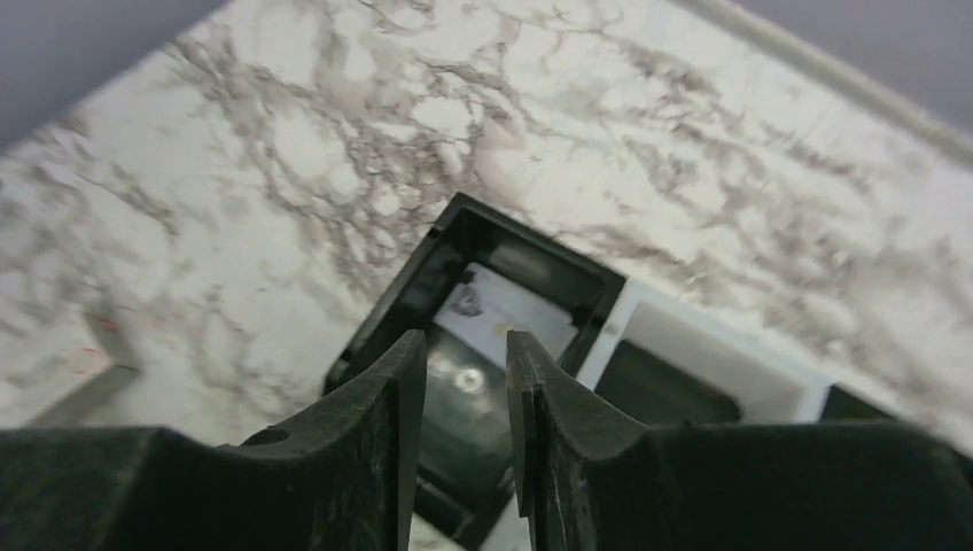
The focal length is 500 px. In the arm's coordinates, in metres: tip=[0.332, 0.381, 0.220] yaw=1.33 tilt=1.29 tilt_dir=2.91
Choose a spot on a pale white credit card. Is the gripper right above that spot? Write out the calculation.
Pale white credit card: pixel (488, 309)
Where the gripper would land: (489, 428)
Offset right in the picture ≈ 0.000 m
Offset up in the picture ≈ 0.083 m
Picture right, in the arm's axes = (cos(yaw), sin(yaw)) = (cos(1.33), sin(1.33)) = (0.238, 0.971)
Picture up, in the arm's axes = (-sin(yaw), cos(yaw)) = (-0.971, 0.238)
Move = offset right · picture right + offset up · picture up = 0.000 · (0.238, 0.971) + 0.083 · (-0.971, 0.238) = (-0.081, 0.020) m
New position = tip + move = (0.332, 0.381) + (-0.081, 0.020) = (0.251, 0.401) m
Length of the move = √((-0.081)² + 0.020²) = 0.083 m
Lined up (within 0.02 m)? 0.083 ≥ 0.02, so no
